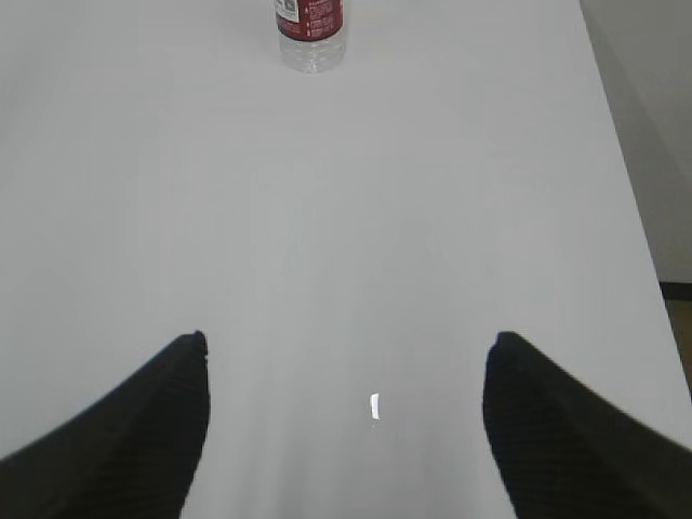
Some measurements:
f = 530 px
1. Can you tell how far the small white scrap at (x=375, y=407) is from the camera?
33.2 centimetres
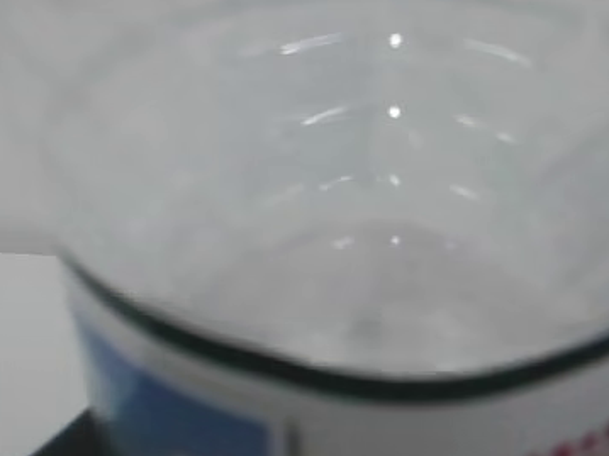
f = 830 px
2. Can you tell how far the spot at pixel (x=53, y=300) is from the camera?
40.3 centimetres
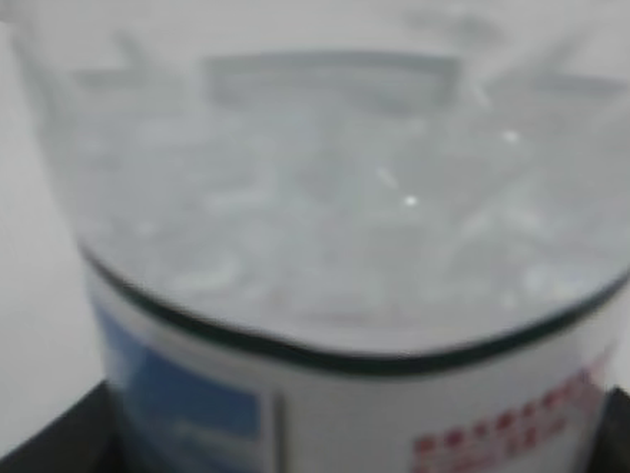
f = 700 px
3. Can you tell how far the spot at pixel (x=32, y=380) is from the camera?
39.2 centimetres
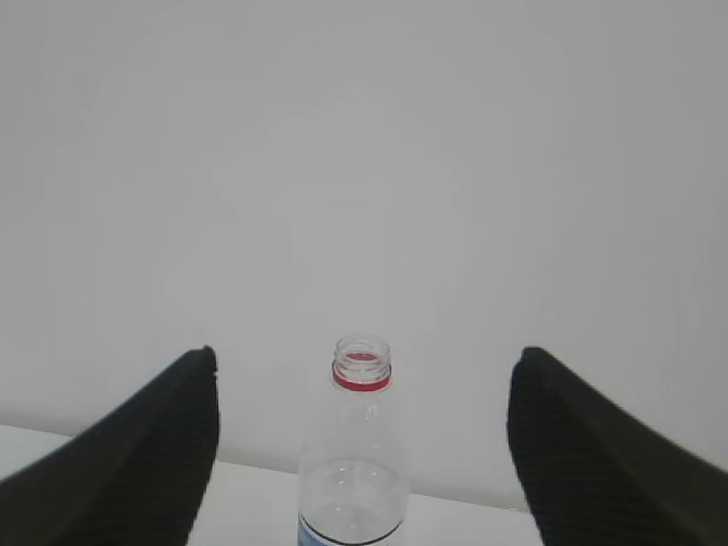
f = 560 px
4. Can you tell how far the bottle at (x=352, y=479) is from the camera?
30.4 centimetres
